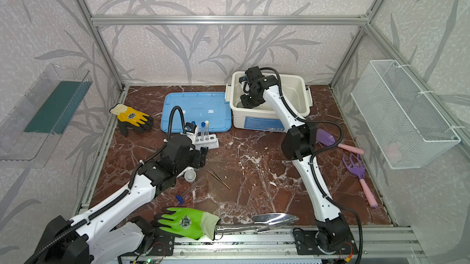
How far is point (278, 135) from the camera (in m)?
1.036
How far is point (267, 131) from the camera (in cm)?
105.2
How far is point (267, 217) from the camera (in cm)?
80.8
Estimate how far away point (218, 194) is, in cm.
86.6
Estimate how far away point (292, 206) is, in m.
0.844
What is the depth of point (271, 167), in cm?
94.1
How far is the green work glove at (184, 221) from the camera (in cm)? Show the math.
Physical size ≈ 22.9 cm
Edge pixels: (153, 214), (215, 228)
Size in the image = sqrt((215 - 153)^2 + (228 - 214)^2) = 64 px
Focal length ≈ 220 px
Depth = focal length * physical size / size in the image = 220 * 22.9 / 64 = 78.7 cm
